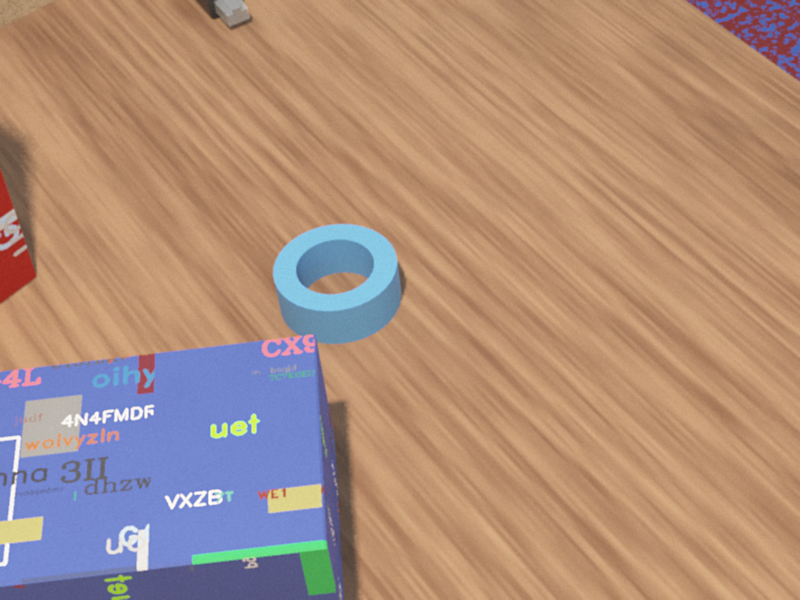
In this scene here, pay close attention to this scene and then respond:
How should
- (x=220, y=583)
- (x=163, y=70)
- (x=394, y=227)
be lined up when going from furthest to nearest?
(x=163, y=70), (x=394, y=227), (x=220, y=583)

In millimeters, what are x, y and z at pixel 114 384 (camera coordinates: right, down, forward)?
(-101, 30, 626)

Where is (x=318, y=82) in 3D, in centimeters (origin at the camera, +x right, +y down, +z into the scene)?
(-3.8, -10.2, 83.1)

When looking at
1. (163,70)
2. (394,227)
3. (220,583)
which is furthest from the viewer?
(163,70)

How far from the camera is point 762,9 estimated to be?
1920mm

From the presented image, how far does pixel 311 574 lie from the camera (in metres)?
0.575

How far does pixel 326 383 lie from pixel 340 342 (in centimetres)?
2.2

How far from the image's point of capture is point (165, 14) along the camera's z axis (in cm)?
88.2

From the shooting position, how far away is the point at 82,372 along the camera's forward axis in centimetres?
63.1

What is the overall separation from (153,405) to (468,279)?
0.166m

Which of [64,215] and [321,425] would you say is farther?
[64,215]

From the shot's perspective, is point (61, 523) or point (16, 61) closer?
point (61, 523)

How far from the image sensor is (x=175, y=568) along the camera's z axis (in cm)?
56.8

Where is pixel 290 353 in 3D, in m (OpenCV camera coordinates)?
(-0.039, 0.019, 0.628)

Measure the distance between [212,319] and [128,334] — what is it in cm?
3.5

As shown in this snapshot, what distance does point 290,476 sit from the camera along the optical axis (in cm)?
58.8

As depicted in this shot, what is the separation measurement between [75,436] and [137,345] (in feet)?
0.372

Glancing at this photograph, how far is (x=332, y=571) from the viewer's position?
580 mm

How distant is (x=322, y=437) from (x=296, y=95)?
0.262 m

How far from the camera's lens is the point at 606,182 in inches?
30.02

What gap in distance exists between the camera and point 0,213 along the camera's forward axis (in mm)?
721

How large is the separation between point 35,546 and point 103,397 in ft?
0.216
